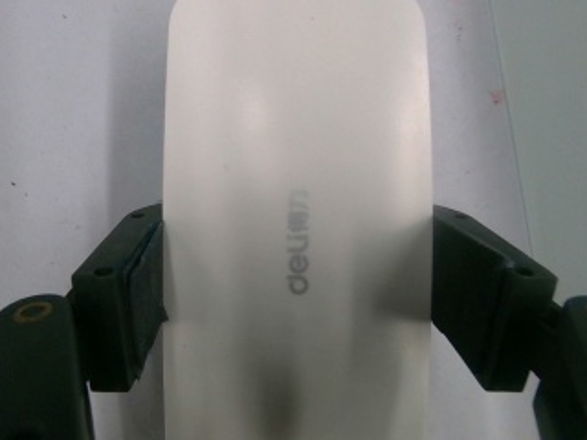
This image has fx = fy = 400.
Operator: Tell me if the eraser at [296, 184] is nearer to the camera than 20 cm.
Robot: Yes
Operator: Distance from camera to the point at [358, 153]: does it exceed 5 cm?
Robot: Yes
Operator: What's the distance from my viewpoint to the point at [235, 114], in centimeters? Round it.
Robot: Around 8 cm
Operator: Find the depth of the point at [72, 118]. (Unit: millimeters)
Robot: Around 113 mm
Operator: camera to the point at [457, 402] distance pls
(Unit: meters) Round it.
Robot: Around 0.15 m
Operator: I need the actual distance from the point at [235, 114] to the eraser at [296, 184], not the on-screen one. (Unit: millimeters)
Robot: Around 20 mm
